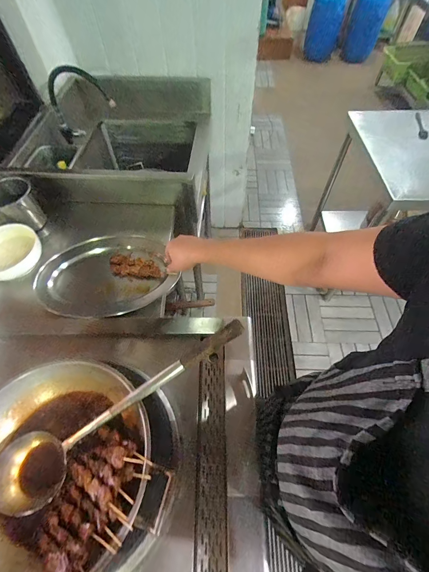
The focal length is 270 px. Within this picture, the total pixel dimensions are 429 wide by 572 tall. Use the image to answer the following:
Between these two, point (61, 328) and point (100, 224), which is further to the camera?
point (100, 224)

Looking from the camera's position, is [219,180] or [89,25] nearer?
[89,25]

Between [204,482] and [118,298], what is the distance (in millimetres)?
470

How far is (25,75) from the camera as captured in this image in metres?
1.00

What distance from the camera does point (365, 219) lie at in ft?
5.32

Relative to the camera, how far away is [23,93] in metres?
1.02

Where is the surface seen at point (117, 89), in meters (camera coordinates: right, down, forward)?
(-0.404, -0.819, 1.140)

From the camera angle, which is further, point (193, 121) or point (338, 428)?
point (193, 121)

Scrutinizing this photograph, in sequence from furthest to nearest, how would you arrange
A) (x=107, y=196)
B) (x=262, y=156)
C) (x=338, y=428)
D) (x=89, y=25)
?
1. (x=262, y=156)
2. (x=89, y=25)
3. (x=107, y=196)
4. (x=338, y=428)

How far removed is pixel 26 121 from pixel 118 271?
33.18 inches

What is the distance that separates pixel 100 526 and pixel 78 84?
4.601ft

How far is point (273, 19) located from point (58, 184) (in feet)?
4.89

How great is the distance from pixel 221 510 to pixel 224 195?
151.3 centimetres

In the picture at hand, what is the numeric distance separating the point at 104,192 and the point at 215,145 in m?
0.71

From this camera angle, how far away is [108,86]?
3.719ft

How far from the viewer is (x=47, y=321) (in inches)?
27.57

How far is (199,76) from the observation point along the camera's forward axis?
1.15 metres

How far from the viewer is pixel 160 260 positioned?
2.540ft

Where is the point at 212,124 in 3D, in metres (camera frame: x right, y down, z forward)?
(-0.007, -0.746, 1.265)

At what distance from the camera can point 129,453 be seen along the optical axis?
1.536ft

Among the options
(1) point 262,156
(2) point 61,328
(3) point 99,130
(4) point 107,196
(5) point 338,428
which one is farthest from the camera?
(1) point 262,156

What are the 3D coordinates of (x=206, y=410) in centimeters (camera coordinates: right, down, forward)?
(-1.8, 28.0, 61.7)

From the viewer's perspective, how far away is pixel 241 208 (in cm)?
177.1
